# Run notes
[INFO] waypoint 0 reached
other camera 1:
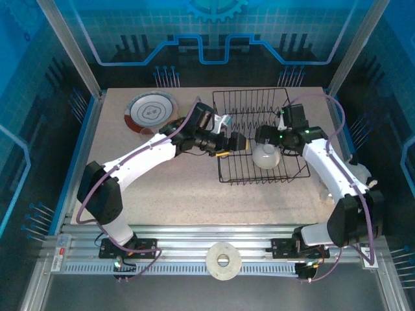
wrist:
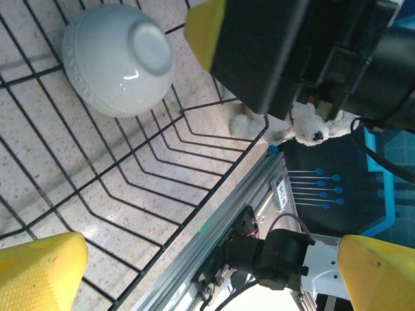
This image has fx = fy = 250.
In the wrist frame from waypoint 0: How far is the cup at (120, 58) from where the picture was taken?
around 21.6cm
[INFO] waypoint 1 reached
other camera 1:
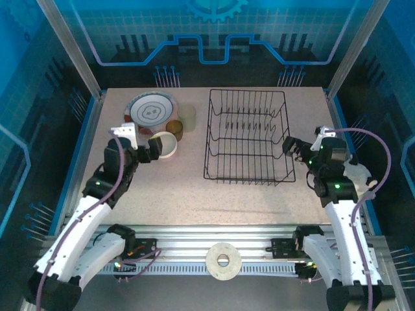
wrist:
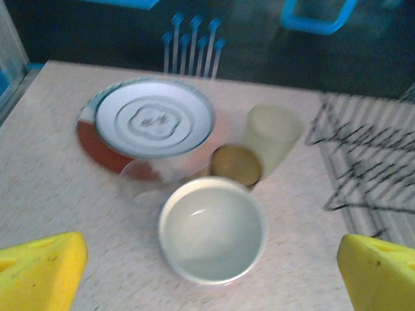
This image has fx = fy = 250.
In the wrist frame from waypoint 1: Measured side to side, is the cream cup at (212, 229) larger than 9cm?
yep
